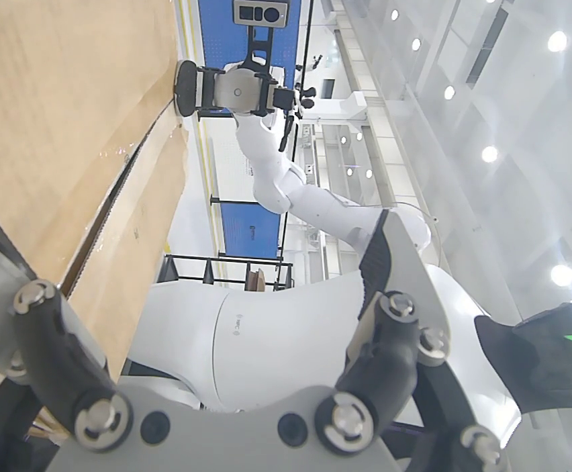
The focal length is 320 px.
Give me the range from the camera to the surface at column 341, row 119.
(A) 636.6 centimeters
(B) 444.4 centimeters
(A) 636.6 centimeters
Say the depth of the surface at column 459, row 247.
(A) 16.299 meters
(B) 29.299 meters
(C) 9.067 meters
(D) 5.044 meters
(D) 5.044 meters
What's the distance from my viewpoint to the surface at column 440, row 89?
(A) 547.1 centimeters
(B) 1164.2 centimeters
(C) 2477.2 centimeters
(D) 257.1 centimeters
(A) 547.1 centimeters
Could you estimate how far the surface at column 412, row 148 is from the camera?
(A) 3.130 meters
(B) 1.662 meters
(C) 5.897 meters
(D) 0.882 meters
(C) 5.897 meters
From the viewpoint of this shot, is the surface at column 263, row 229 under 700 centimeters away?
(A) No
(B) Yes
(B) Yes
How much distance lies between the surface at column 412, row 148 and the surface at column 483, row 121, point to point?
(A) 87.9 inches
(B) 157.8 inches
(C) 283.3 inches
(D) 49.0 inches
(D) 49.0 inches
